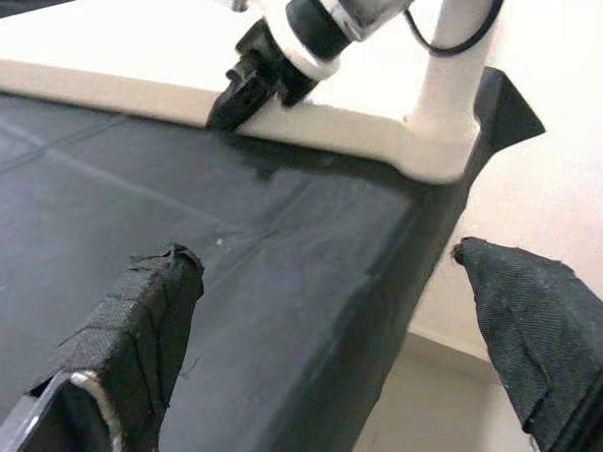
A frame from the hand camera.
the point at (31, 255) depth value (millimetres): 241
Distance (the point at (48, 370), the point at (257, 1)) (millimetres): 297
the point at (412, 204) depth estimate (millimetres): 309
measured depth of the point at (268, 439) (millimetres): 168
